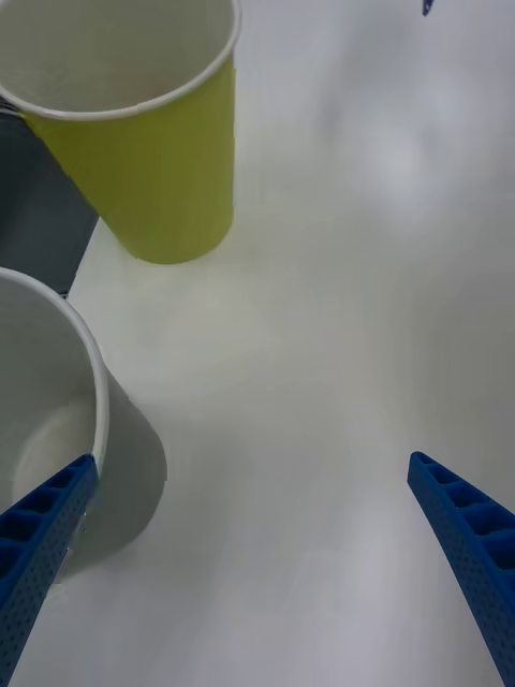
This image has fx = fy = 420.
Comparing how far the surface at [490, 467] and the green bin seen at [161, 139] are from the camera, the farther is the surface at [490, 467].
Seen from the camera, the gray bin seen at [64, 430] lies at a depth of 41.1 centimeters.
The camera's distance to the surface at [432, 48] comes out to 64.3 centimeters.
The surface at [371, 258] sits 50.8 centimeters from the camera.
The distance between the lens and the surface at [317, 576] is 38.3 centimeters.
From the camera's viewpoint, the closer of the surface at [450, 147] and the surface at [209, 583] is the surface at [209, 583].
